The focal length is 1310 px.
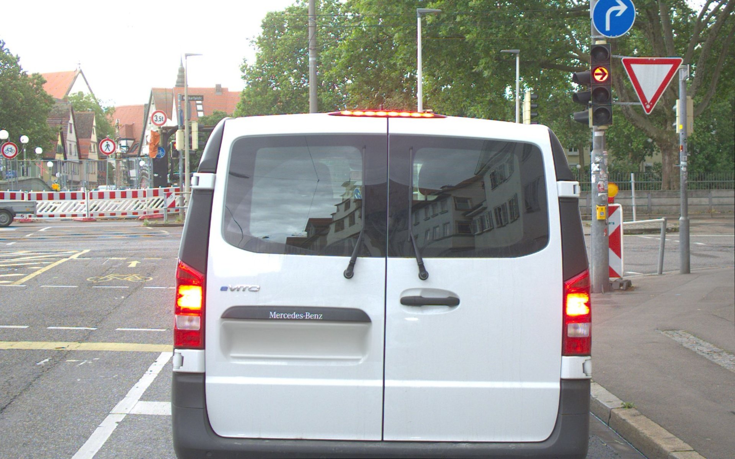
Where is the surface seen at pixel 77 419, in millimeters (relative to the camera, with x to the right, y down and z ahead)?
(-1895, 1273, 8631)

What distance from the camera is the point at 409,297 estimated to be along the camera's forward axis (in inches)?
214

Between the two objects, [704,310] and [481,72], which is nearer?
[704,310]

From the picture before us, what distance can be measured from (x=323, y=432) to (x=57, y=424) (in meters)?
3.49

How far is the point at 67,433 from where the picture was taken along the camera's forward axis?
321 inches

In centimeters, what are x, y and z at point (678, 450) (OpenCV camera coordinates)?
(179, 128, 751)

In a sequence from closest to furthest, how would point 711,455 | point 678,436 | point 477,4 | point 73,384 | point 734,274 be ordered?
point 711,455
point 678,436
point 73,384
point 734,274
point 477,4

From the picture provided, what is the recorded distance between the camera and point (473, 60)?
49724mm

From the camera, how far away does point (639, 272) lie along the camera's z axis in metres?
22.3

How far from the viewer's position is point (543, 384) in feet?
18.1

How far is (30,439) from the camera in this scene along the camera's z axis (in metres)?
7.98

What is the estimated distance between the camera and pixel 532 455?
18.1 feet

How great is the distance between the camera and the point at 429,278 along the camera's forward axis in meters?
5.39

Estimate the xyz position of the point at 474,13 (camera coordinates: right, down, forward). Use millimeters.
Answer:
(3719, -7108, 44460)

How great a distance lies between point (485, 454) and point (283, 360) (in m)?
0.93

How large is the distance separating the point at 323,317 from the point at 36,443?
10.3 feet

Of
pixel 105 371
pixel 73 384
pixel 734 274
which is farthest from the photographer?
pixel 734 274

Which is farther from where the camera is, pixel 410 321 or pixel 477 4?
pixel 477 4

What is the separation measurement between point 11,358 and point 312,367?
652 cm

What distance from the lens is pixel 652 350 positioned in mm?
11812

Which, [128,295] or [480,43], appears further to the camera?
[480,43]

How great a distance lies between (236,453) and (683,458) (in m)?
2.95

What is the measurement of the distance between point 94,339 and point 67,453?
5.15 meters
